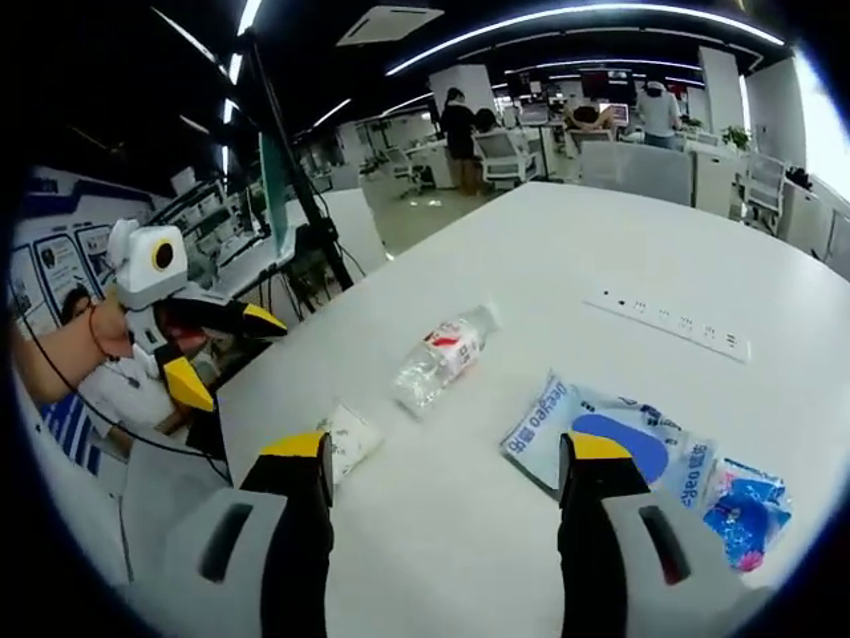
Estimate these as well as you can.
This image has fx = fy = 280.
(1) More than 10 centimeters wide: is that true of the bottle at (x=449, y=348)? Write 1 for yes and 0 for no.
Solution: 0
